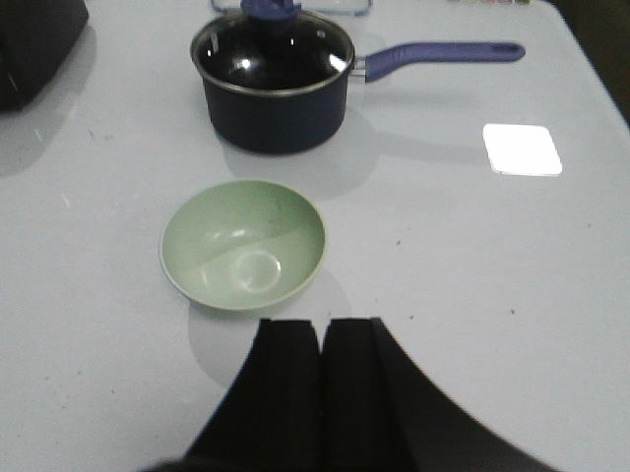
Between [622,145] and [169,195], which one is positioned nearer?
[169,195]

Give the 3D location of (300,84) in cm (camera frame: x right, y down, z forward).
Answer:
(-1.1, -14.3, 49.4)

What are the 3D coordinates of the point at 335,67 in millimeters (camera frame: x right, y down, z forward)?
(24, -164, 508)

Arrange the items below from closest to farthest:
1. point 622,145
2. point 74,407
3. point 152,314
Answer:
point 74,407
point 152,314
point 622,145

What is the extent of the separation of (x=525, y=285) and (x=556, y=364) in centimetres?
7.5

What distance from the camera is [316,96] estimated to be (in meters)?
0.49

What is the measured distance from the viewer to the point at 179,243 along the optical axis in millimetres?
433

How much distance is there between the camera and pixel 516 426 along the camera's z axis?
36.4 cm

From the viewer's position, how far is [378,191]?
513 millimetres

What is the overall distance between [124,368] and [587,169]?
510mm

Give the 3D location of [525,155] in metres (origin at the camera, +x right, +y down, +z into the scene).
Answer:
(0.242, -0.078, 0.554)

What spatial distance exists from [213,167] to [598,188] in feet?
1.36

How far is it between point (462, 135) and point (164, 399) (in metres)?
0.43

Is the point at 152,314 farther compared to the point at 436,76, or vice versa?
the point at 436,76

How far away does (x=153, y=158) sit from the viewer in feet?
1.75

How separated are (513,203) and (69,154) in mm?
477

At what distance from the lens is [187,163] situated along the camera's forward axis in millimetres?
530

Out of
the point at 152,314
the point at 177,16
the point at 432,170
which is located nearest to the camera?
the point at 152,314

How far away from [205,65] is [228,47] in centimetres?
3.9

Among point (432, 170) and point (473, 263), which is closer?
point (473, 263)

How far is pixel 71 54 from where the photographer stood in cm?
65.5

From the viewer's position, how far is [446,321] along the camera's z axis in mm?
417

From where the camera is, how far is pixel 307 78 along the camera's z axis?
50.0cm
